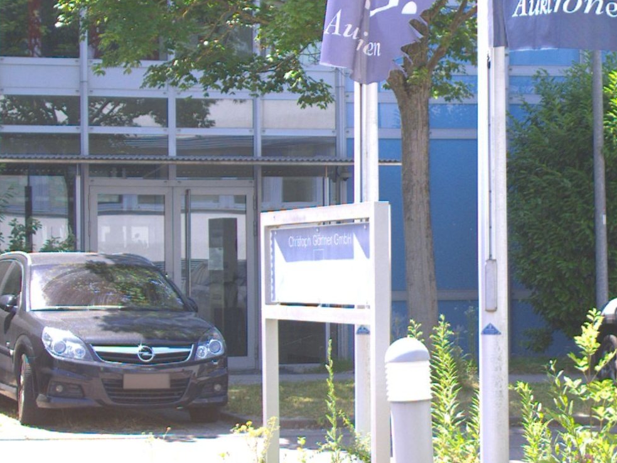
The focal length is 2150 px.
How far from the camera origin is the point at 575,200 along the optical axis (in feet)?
87.6

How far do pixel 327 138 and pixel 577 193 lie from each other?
5285 mm

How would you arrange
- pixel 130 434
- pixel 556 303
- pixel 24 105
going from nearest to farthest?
1. pixel 130 434
2. pixel 556 303
3. pixel 24 105

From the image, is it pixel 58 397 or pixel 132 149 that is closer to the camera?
pixel 58 397

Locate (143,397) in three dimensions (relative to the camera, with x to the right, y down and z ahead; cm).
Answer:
(-138, 138, 1798)

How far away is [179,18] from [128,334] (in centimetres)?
618

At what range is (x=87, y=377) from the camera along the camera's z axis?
17854 millimetres

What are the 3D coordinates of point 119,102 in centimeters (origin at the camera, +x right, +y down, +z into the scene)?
(-262, -179, 2989)

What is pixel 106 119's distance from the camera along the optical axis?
28606mm

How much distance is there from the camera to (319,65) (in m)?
24.0

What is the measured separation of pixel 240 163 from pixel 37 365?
915 centimetres

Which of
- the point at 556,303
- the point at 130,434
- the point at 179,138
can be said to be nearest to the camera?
the point at 130,434

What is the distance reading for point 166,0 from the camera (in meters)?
20.8

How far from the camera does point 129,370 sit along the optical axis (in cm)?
1777

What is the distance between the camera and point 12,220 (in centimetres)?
2497

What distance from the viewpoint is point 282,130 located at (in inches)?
1155

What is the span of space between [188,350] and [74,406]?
1.06 metres

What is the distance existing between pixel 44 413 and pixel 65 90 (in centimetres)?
1073

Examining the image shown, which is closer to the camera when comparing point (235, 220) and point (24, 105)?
point (24, 105)

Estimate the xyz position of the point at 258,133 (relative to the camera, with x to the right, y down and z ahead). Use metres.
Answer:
(-0.68, -1.32, 29.28)

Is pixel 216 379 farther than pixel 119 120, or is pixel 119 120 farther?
pixel 119 120

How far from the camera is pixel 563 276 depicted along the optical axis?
1055 inches

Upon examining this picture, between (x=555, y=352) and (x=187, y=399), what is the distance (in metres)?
10.3
